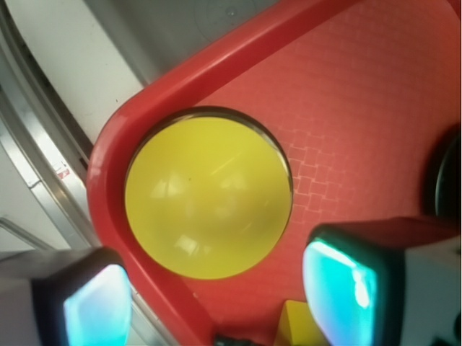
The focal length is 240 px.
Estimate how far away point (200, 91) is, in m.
0.119
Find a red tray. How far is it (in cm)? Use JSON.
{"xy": [351, 81], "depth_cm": 12.8}
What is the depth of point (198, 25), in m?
0.173
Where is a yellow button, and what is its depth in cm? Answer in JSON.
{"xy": [209, 187], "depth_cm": 9.5}
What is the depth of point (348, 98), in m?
0.128
